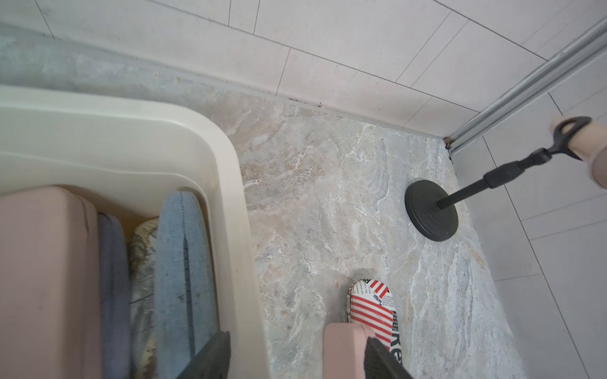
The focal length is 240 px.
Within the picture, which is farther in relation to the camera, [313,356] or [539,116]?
[539,116]

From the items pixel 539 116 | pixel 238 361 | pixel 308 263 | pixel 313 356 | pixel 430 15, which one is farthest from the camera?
pixel 539 116

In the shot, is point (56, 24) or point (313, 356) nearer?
point (313, 356)

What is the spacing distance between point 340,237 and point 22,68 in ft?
1.472

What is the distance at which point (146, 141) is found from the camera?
14.6cm

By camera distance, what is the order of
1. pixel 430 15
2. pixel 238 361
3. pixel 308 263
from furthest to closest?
pixel 430 15 → pixel 308 263 → pixel 238 361

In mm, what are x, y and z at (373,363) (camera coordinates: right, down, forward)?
(25, 59, 82)

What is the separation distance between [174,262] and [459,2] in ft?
1.501

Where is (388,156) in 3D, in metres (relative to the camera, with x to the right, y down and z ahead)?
(0.163, -0.057, 0.462)

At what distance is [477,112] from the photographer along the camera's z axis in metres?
0.510

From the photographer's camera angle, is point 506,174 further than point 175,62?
No

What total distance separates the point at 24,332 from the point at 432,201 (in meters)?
0.504

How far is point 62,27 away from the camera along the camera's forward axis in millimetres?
330

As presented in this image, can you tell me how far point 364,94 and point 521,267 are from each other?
1.567ft

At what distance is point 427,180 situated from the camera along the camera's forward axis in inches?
18.31

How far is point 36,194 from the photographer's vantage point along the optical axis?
5.70 inches

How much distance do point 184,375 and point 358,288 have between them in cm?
27.2

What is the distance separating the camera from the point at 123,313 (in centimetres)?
16.3

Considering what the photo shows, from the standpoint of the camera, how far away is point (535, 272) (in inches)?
18.92

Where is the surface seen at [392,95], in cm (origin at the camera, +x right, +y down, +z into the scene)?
(17.2, -16.8, 47.4)

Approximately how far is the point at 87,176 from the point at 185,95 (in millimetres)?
232

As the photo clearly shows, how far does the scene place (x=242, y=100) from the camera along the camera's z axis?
15.35 inches

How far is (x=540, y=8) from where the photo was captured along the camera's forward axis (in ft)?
1.174
